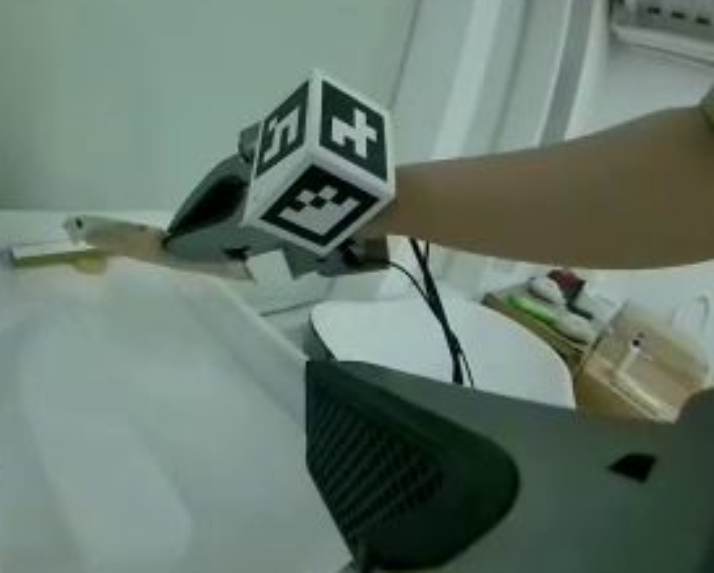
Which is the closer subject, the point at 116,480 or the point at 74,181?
the point at 116,480

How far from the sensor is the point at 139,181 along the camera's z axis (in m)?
0.627

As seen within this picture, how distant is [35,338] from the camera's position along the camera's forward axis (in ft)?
1.049

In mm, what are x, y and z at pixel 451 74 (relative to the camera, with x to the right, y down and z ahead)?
(298, -555, 1071)

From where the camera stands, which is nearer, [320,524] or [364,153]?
[364,153]

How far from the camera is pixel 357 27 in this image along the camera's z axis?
87.8cm

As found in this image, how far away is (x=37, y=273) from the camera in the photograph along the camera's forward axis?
1.223 feet

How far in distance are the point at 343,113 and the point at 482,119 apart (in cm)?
172.8

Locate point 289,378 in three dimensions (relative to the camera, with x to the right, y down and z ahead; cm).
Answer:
(-6.6, 9.6, 42.9)

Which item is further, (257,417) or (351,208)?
(257,417)

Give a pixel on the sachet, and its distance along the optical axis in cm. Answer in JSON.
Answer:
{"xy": [119, 242], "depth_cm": 27.1}

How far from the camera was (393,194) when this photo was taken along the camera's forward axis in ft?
0.769

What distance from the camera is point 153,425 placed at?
0.314 m

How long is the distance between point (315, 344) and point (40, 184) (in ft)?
1.962

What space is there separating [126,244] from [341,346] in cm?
68.3

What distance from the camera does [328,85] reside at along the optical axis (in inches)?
8.73

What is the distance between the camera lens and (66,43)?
38.9 cm

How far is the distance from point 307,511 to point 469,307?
1429 mm
